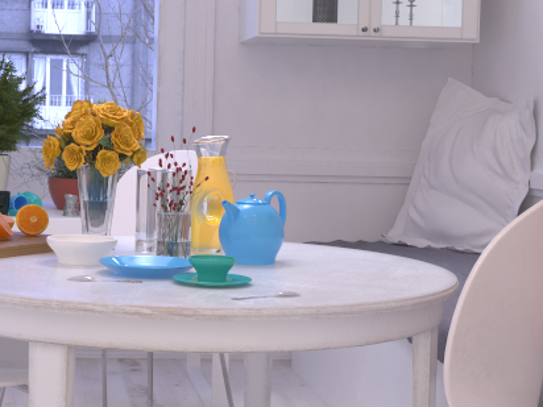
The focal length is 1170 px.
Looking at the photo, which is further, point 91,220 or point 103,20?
point 103,20

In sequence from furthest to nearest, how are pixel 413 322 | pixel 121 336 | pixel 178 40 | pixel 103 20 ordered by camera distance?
pixel 103 20
pixel 178 40
pixel 413 322
pixel 121 336

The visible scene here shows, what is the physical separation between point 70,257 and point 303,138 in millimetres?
2398

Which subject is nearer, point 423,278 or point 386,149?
point 423,278

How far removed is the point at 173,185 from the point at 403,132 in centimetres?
226

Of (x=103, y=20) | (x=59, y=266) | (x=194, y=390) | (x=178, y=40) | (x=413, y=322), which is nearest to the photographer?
(x=413, y=322)

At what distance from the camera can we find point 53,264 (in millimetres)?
2357

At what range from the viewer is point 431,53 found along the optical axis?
15.5 ft

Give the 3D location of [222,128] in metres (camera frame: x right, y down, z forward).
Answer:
(-0.19, -0.30, 4.59)

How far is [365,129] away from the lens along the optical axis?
15.4 ft

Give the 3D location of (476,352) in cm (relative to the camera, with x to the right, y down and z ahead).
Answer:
(26, 19, 154)

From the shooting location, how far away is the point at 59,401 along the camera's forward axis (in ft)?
6.39

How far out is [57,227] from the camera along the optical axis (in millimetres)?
3495

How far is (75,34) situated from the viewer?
7726 millimetres

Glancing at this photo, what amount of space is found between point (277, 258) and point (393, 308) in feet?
1.89

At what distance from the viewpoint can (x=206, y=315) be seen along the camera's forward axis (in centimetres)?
189

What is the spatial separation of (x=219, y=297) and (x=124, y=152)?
0.67 m

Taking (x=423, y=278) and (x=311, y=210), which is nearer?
(x=423, y=278)

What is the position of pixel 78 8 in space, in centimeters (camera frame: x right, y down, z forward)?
(-129, -131, 771)

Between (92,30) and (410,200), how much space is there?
12.3ft

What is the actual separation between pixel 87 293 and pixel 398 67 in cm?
292

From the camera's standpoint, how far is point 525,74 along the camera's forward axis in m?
4.26

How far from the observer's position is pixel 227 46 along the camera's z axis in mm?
4569
